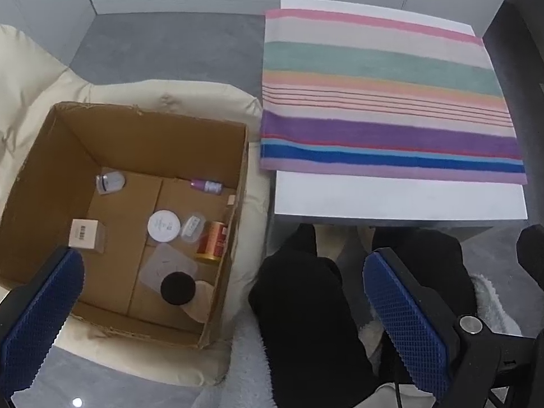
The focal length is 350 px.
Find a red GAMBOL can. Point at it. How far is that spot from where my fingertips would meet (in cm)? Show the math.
Where the fingertips would meet: at (221, 244), depth ≈ 13.1 cm
Red GAMBOL can: at (213, 239), depth ≈ 52.8 cm
Ahead = object depth - fingertip depth = 52.8 - 13.1 = 39.7 cm
Right of the fingertips ≈ -1.3 cm
Down from the fingertips ≈ 9.7 cm
Straight-line distance = √(ahead² + right² + down²) = √(39.7² + (-1.3)² + 9.7²) = 40.9 cm
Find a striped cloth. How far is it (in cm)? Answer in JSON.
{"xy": [360, 94], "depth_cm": 64.2}
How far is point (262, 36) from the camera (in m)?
1.325
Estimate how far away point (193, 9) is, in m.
1.406
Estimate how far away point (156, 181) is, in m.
0.633
